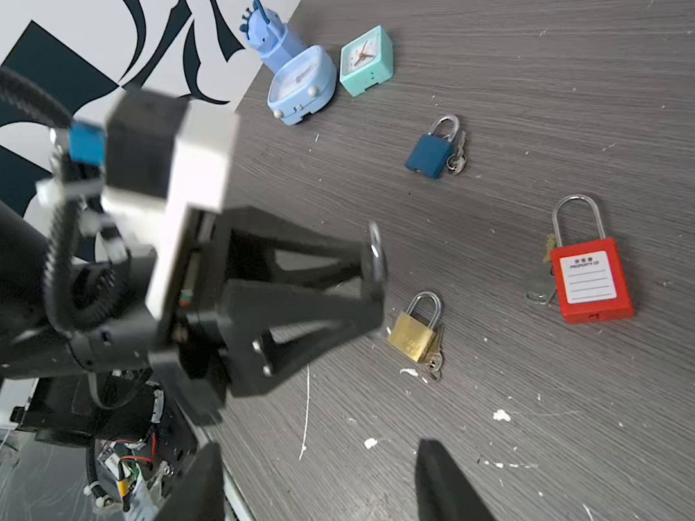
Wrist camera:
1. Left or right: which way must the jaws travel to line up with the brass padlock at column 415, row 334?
right
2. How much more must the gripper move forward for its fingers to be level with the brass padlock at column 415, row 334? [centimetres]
20.8
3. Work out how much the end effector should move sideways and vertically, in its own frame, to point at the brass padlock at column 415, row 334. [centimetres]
right 7.7 and down 14.9
